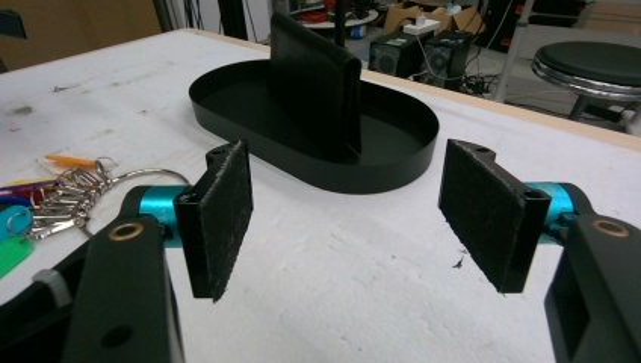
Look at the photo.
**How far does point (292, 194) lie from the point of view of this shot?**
Around 276 mm.

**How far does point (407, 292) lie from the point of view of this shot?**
Around 201 mm.

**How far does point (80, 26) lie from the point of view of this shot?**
Around 1609 mm.

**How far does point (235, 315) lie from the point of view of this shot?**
Around 192 mm.

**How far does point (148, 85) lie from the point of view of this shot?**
Around 469 mm.

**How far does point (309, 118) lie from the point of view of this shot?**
Around 337 mm.

